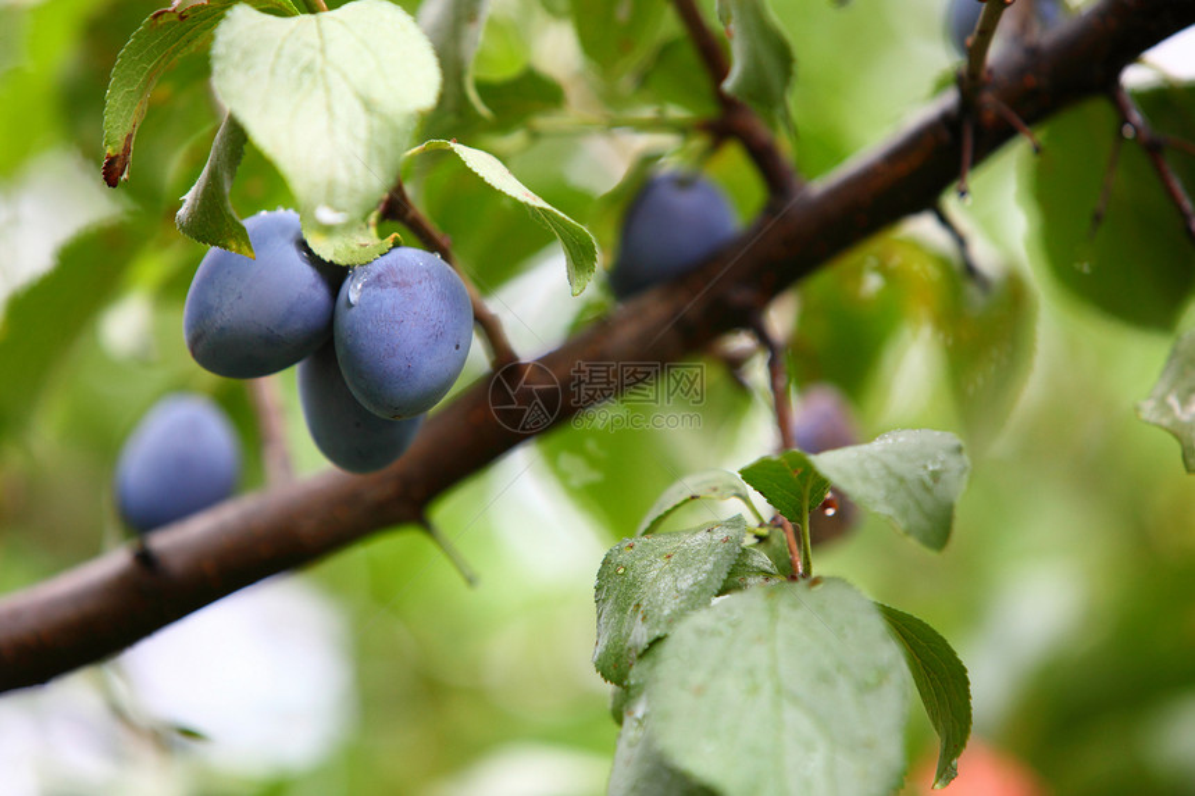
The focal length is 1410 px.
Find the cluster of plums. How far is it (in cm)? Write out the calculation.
Location: (314, 329)
Endpoints: (117, 468), (459, 277)
Span in the image = √((459 - 117)² + (468 - 277)²) = 392 px
True span ≈ 9.2 cm
Depth = focal length · true span / span in the image = 1410 · 9.2 / 392 = 33.1 cm
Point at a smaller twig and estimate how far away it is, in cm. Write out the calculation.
Location: (443, 249)
Endpoints: (391, 188), (514, 361)
Span in the image = √((514 - 391)² + (361 - 188)²) = 212 px
True span ≈ 5.1 cm
Depth = focal length · true span / span in the image = 1410 · 5.1 / 212 = 33.9 cm
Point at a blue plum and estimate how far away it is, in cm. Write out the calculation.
Location: (402, 332)
Endpoints: (392, 417), (411, 249)
Span in the image = √((411 - 392)² + (417 - 249)²) = 169 px
True span ≈ 3.9 cm
Depth = focal length · true span / span in the image = 1410 · 3.9 / 169 = 32.5 cm
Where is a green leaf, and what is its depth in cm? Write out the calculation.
Location: (537, 207)
Endpoints: (430, 141), (596, 267)
Span in the image = √((596 - 430)² + (267 - 141)²) = 208 px
True span ≈ 4.5 cm
Depth = focal length · true span / span in the image = 1410 · 4.5 / 208 = 30.5 cm
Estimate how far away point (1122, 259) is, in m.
0.471
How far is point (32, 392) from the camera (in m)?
0.512
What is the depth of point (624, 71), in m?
0.487
